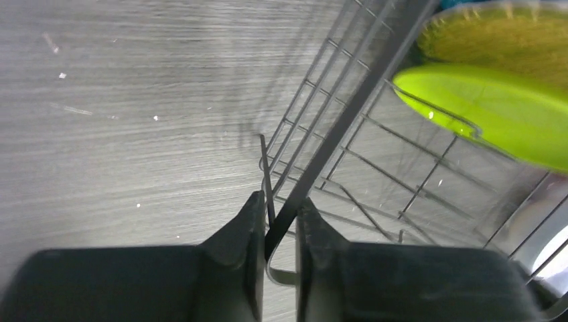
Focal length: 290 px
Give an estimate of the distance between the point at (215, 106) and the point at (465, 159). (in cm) 28.7 cm
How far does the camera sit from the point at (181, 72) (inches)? 7.5 in
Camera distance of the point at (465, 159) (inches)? 13.0 in
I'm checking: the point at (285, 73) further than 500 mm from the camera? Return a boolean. false
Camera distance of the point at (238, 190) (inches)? 9.8 in
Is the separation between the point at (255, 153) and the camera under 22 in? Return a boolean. true
